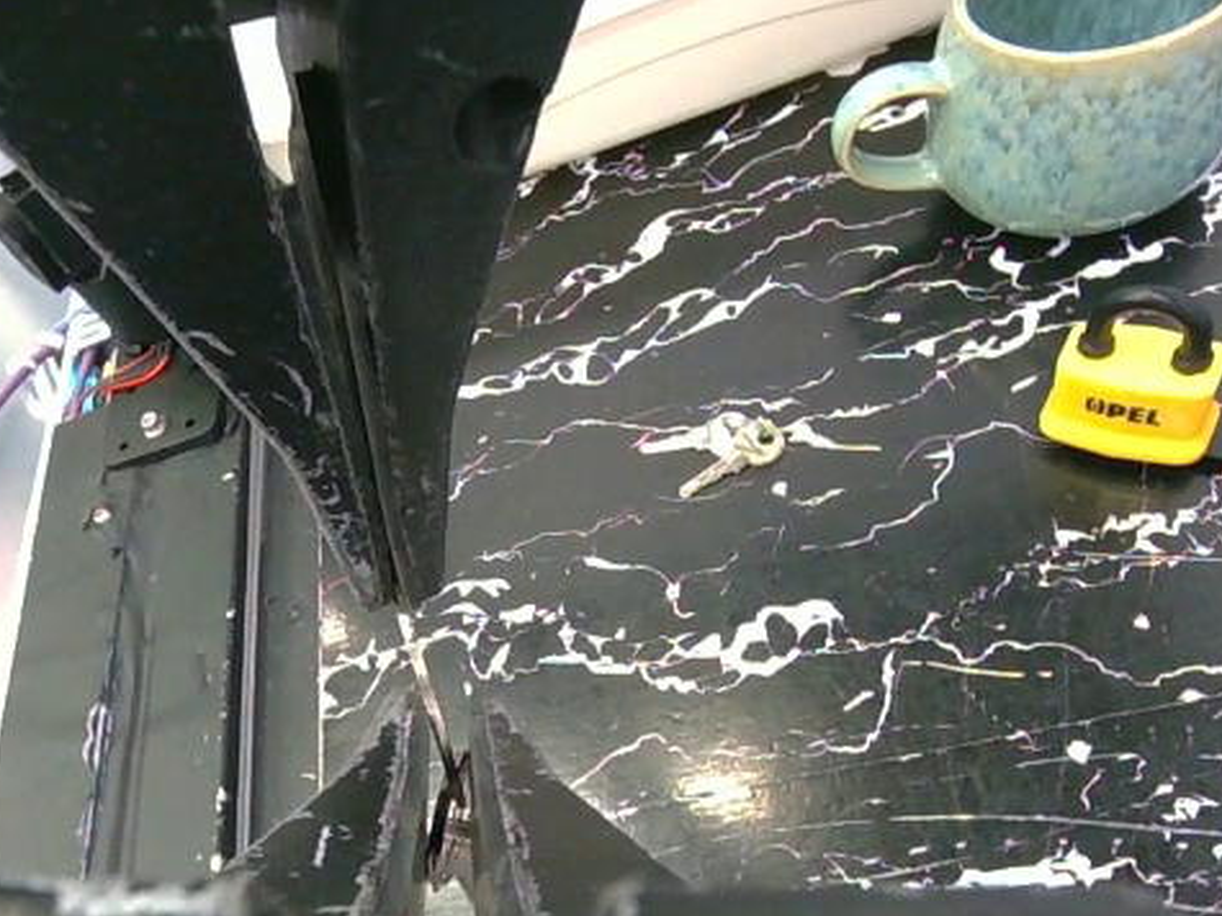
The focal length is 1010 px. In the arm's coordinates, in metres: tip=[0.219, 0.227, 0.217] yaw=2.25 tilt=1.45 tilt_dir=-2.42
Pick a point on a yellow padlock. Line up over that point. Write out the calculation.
Yellow padlock: at (1135, 384)
Spot straight below the gripper: (450, 713)
Offset right in the picture ≈ 0.172 m
Offset up in the picture ≈ 0.158 m
Picture right, in the arm's axes = (cos(yaw), sin(yaw)) = (cos(2.25), sin(2.25)) = (-0.628, 0.778)
Picture up, in the arm's axes = (-sin(yaw), cos(yaw)) = (-0.778, -0.628)
Move = offset right · picture right + offset up · picture up = 0.172 · (-0.628, 0.778) + 0.158 · (-0.778, -0.628) = (-0.231, 0.035) m
Goal = tip + move = (0.219, 0.227) + (-0.231, 0.035) = (-0.012, 0.262) m
Length of the move = √((-0.231)² + 0.035²) = 0.234 m
Lined up before the move (within 0.02 m)? 0.234 ≥ 0.02, so no
